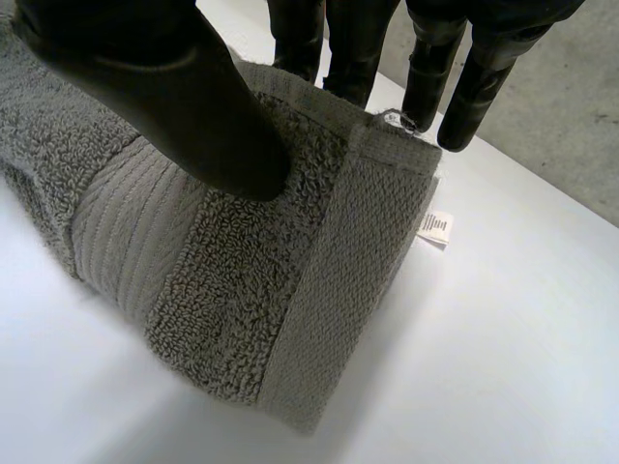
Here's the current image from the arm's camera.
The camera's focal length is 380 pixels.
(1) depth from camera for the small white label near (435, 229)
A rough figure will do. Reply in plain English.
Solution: About 311 millimetres.
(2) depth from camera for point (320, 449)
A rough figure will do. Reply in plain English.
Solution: About 153 millimetres.
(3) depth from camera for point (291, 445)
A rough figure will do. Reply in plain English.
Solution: About 150 millimetres.
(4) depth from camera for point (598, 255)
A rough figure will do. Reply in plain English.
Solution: About 413 millimetres.
